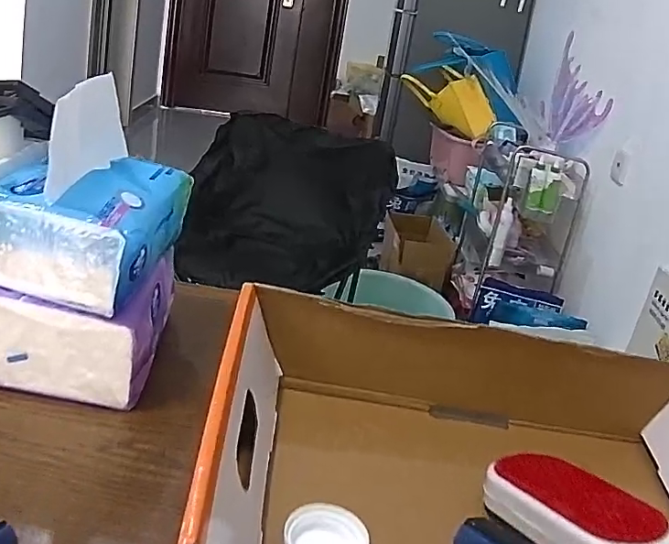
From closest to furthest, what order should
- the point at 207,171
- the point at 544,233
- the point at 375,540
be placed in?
the point at 375,540, the point at 207,171, the point at 544,233

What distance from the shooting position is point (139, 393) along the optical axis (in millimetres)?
393

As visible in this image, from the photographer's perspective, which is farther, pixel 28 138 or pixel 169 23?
pixel 169 23

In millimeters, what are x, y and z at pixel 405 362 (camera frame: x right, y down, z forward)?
(46, 57, 436)

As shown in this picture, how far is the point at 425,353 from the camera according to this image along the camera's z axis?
43.4 cm

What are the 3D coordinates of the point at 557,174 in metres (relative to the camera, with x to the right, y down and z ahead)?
(0.624, -0.279, 1.825)

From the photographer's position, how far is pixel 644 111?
164.2 centimetres

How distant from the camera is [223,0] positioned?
430.2cm

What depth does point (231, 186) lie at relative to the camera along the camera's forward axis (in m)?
1.692

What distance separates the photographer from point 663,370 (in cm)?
44.0

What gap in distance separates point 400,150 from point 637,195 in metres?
1.468

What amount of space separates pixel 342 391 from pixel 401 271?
1.797m

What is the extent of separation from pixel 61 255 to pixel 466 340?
9.84 inches

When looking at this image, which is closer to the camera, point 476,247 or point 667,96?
point 667,96

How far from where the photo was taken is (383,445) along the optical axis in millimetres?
405

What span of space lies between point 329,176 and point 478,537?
5.093 ft

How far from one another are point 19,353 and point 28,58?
247.4 cm

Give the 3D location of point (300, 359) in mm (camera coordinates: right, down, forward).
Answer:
(-21, 56, 434)

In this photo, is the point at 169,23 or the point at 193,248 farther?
the point at 169,23

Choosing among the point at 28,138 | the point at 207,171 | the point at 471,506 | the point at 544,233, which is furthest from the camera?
the point at 544,233

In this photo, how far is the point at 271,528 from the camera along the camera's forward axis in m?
0.323

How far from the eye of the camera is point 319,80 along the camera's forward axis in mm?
4506

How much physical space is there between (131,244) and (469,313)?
66.90 inches
